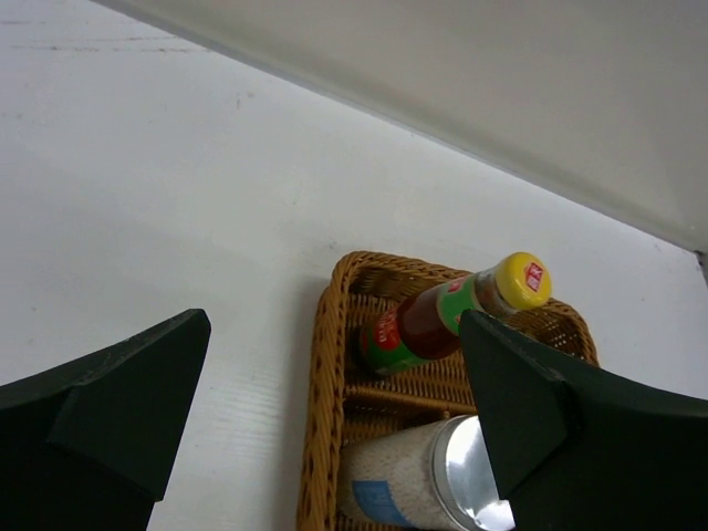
The depth at pixel 258,316 is 37.8 cm.
The distance from the camera to pixel 426,372 comes out to 41.4 cm.
The z-distance from the camera to pixel 706,225 is 71.5 cm.
The difference in camera distance, pixel 53,155 minus pixel 660,403, is 29.8 cm.
